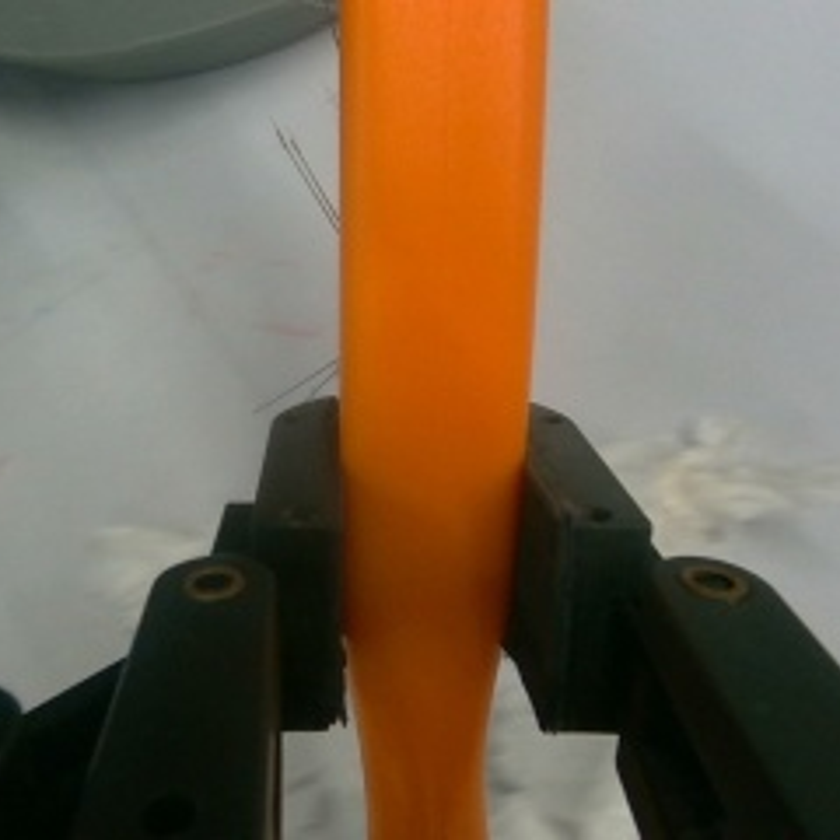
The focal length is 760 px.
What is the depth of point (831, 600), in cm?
18.5
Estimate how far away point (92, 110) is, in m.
0.28
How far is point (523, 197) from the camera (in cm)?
8.0
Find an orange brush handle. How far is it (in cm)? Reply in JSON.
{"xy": [446, 57], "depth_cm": 7.6}
